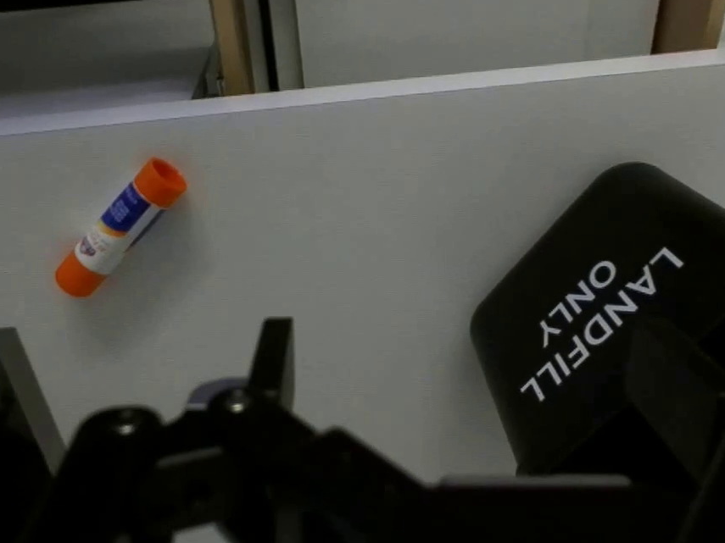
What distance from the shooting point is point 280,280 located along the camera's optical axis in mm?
433

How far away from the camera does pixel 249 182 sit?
0.395m

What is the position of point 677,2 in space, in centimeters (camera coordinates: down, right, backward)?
(-20.2, 23.6, -47.5)

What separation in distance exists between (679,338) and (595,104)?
29.5 centimetres

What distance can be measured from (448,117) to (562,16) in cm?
16.7

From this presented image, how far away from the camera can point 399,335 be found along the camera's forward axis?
47.3 cm

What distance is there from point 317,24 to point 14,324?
1.000 ft

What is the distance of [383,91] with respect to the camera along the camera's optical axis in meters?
0.389

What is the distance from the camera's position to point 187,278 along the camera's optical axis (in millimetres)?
422

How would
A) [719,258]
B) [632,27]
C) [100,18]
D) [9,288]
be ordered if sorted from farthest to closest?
[100,18] → [632,27] → [9,288] → [719,258]

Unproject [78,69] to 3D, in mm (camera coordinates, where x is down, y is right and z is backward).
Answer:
(-198, -278, -600)

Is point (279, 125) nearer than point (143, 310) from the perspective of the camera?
Yes

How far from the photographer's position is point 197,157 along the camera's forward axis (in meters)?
0.382

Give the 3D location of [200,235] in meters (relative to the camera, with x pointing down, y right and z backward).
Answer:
(-0.024, -0.107, -0.407)

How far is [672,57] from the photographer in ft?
1.360

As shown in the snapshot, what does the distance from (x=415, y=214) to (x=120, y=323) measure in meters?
0.219

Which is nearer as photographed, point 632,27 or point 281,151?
point 281,151

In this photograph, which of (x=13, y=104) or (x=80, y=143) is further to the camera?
(x=13, y=104)

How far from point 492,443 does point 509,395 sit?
8.02 inches

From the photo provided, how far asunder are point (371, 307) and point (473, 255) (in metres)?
0.082

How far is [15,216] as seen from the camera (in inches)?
15.07

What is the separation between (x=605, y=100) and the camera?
403mm

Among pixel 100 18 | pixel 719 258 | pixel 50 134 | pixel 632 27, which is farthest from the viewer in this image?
pixel 100 18
